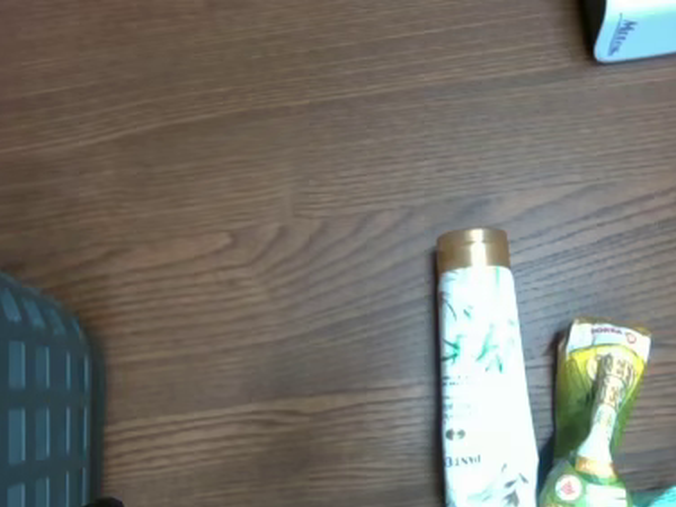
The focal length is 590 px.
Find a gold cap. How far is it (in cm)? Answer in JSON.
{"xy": [470, 249], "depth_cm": 37.6}
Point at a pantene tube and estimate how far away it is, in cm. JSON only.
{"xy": [486, 416], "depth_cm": 36.0}
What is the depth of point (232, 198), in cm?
42.1
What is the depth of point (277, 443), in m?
0.400
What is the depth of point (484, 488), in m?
0.355
